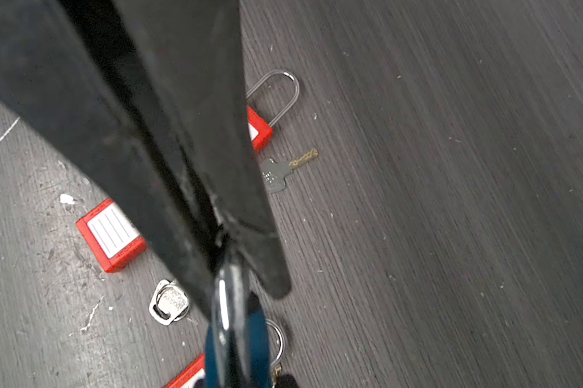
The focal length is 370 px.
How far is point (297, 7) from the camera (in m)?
0.295
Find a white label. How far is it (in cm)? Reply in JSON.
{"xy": [110, 227], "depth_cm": 24.2}
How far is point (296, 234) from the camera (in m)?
0.258
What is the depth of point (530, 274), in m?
0.250
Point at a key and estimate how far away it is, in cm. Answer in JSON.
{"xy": [277, 177], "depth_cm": 26.5}
